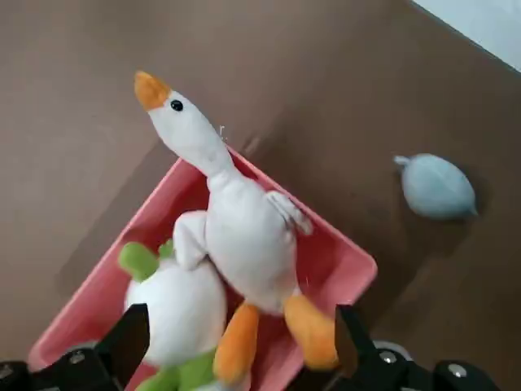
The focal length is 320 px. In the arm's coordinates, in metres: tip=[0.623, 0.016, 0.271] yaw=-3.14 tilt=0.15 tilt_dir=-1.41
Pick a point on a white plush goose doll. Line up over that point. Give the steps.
White plush goose doll: pixel (237, 231)
Spot straight below the gripper: (258, 254)
Error right in the image ≈ -0.021 m
Error up in the image ≈ 0.024 m
Image right, in the arm's axes = (cos(yaw), sin(yaw)) = (cos(-3.14), sin(-3.14)) = (-1.000, -0.002)
Image up, in the arm's axes = (-sin(yaw), cos(yaw)) = (0.002, -1.000)
Move = error right × image right + error up × image up = -0.021 × (-1.000, -0.002) + 0.024 × (0.002, -1.000) = (0.021, -0.024) m
Goal = tip + move = (0.623, 0.016) + (0.021, -0.024) = (0.644, -0.008) m
Distance to move = √(0.021² + (-0.024)²) = 0.032 m
Lined up before the move (within 0.02 m)? 0.032 ≥ 0.02, so no
